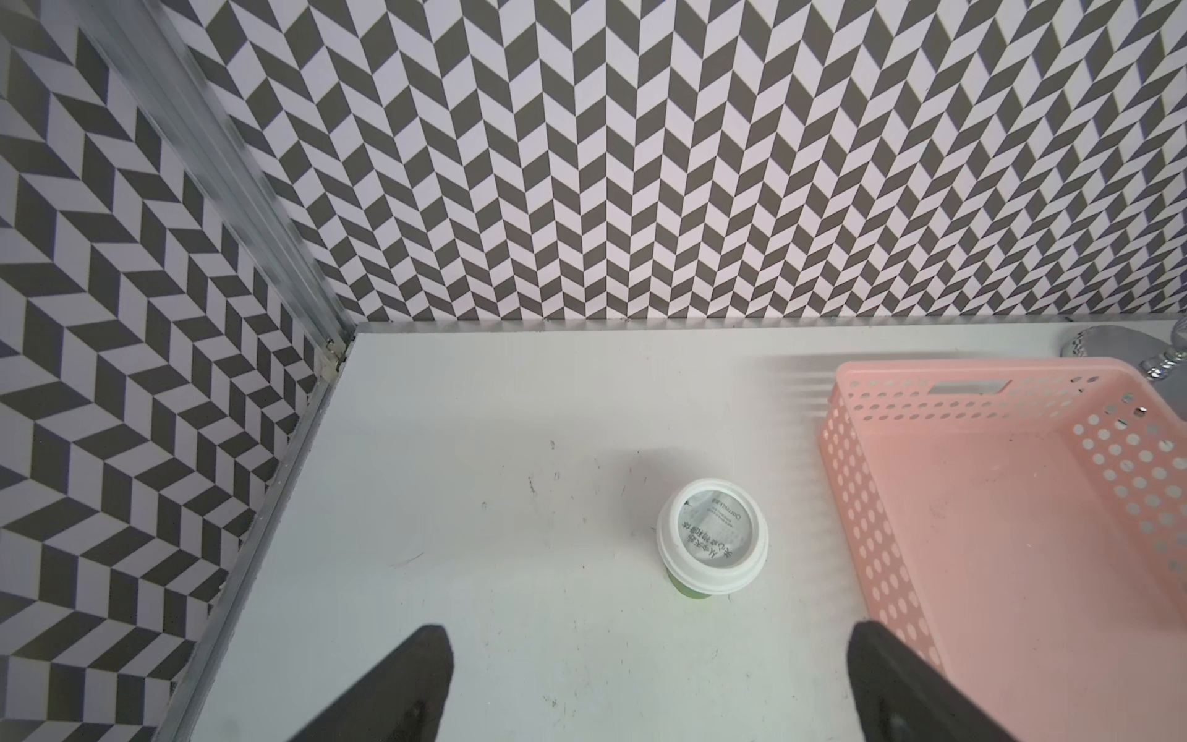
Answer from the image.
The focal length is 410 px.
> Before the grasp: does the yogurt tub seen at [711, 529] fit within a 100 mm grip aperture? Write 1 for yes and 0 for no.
1
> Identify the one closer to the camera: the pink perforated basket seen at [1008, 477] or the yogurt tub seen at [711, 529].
The yogurt tub sits closer.
